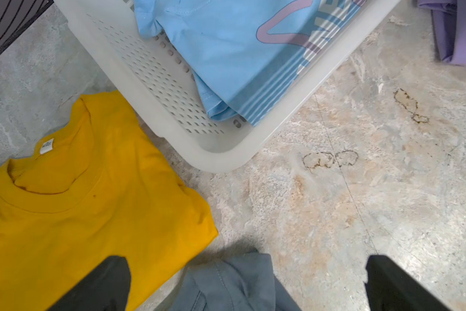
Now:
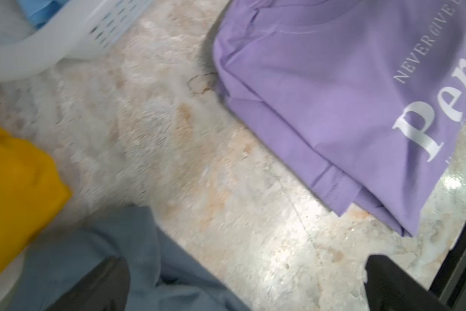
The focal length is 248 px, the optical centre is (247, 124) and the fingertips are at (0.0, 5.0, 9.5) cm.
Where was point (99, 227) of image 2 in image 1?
[234, 262]
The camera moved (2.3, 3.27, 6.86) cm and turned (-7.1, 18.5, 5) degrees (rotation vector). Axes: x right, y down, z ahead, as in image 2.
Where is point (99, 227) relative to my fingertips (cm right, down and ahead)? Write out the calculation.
In image 1: (234, 262)
Lens distortion: small
With the camera's turn undone = (234, 262) rotated by (7.1, -18.5, -5) degrees = (164, 235)
Parallax in x = 164 - 99 = 65 px
Pixels from centre = 164 - 247 = -83 px
Depth = (focal length * move right - pixels from centre * move ahead) / parallax = (248 * 2.3 - (-83) * 6.86) / 65 = (570.4 - (-569.38)) / 65 = 1139.78 / 65 = 17.5 cm
Right of the camera: about -10.4 cm
Down from the camera: about 6.8 cm
Offset = (right, down, depth) - fingertips = (-10.4, 6.8, 17.5) - (0.0, 5.0, 9.5) = (-10.4, 1.8, 8.0) cm
Between the fingers? no
